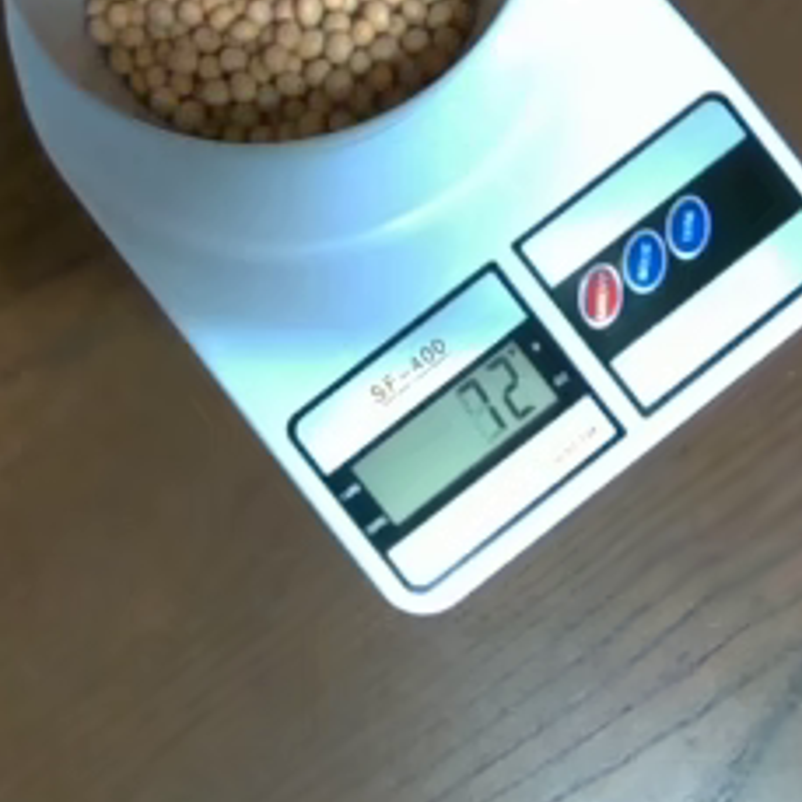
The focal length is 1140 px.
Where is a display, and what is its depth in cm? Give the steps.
Location: (502, 397)
Edges: (372, 497), (538, 368)
Apparent span = √((538 − 372)² + (497 − 368)²) = 210 px
Actual span ≈ 5.3 cm
Depth = focal length × actual span ÷ apparent span = 1140 × 5.3 ÷ 210 = 28.8 cm
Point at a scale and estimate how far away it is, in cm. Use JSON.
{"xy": [471, 281], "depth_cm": 28.7}
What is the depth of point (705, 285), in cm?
28.8
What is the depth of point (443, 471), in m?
0.28
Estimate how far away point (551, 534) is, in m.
0.30
